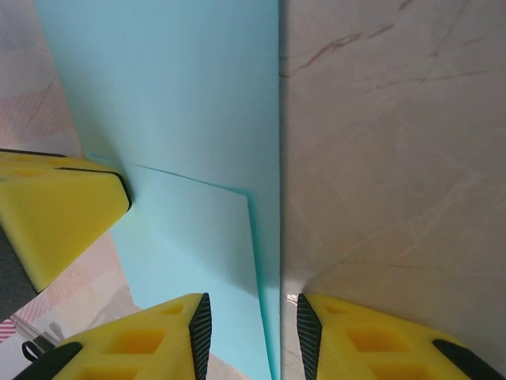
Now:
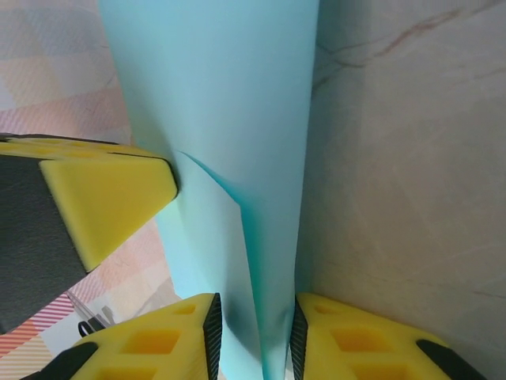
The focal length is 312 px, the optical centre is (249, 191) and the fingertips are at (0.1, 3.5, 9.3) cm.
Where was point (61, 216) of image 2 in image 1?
[7, 237]
